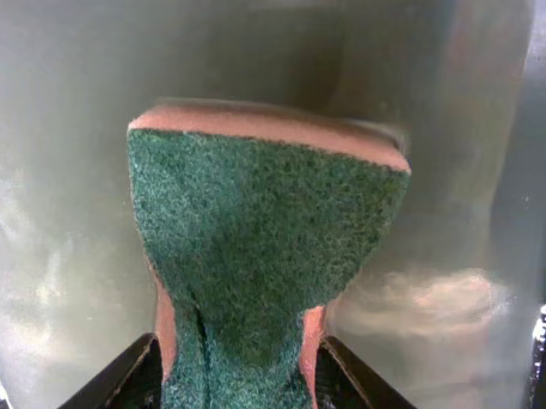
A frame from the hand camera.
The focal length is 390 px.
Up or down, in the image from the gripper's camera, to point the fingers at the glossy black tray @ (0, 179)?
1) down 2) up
2
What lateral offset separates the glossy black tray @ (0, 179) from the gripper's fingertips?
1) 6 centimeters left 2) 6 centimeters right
1
